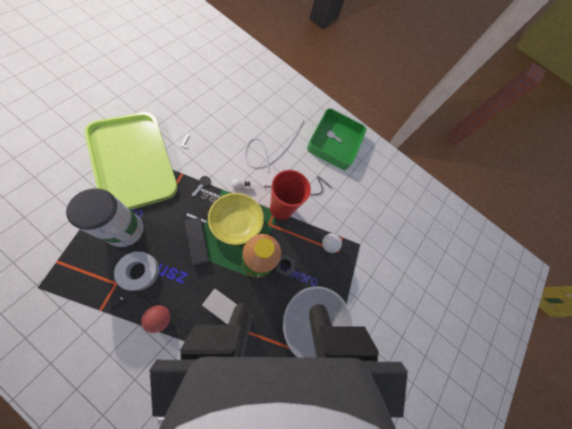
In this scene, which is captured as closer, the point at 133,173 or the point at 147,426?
the point at 147,426

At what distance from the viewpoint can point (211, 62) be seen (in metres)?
0.653

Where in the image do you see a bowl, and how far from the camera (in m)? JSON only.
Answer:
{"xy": [300, 318], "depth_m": 0.475}

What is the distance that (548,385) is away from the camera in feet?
3.968

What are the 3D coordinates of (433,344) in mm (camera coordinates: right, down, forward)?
(305, 268, 511)

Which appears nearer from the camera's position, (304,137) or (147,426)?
(147,426)

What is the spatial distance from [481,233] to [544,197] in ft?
5.196

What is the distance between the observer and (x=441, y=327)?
52.6 centimetres

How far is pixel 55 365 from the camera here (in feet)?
1.278

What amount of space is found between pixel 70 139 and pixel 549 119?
9.623ft

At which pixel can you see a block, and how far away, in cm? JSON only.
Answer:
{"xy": [197, 241], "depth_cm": 47.5}

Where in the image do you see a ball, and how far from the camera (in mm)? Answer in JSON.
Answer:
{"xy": [155, 319], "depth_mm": 398}

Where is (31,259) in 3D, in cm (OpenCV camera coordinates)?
(-44.2, 7.9, 43.1)

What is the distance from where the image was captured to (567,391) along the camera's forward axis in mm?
1219

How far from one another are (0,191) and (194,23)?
23.80 inches

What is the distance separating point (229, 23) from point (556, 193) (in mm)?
2240

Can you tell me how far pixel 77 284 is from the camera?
0.430m

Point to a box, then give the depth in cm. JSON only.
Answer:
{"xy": [220, 306], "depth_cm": 38.0}

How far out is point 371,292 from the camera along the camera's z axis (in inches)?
20.61

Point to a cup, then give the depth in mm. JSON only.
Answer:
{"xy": [288, 192], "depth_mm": 525}

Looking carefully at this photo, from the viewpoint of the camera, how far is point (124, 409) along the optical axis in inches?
15.24

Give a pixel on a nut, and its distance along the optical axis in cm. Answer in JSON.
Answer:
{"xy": [290, 264], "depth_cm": 49.4}
